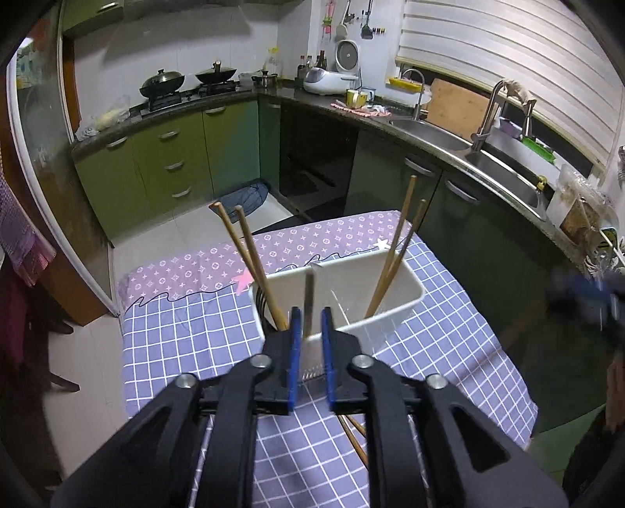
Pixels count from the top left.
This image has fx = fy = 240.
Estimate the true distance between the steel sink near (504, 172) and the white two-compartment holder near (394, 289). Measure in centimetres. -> Straight line: 96.5 cm.
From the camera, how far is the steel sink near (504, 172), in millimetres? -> The steel sink near (504, 172) sits about 721 mm away.
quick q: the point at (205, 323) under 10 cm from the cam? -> No.
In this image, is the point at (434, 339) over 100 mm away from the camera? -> Yes.
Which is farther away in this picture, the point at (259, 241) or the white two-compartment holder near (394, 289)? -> Looks like the point at (259, 241).
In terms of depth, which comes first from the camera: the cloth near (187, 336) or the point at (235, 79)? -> It looks like the cloth near (187, 336) is nearer.
